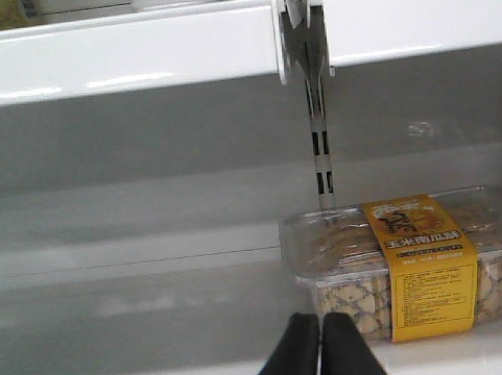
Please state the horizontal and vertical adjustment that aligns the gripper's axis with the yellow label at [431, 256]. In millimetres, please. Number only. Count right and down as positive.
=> [92, 108]
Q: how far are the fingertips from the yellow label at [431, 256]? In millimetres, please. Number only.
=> 317
